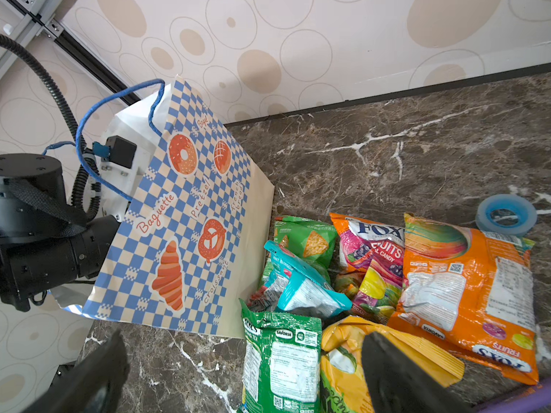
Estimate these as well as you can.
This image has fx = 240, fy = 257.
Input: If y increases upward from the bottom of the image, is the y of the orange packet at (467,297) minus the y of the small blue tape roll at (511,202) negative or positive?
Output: negative
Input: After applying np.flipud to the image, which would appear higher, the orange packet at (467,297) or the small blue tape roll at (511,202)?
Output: the orange packet
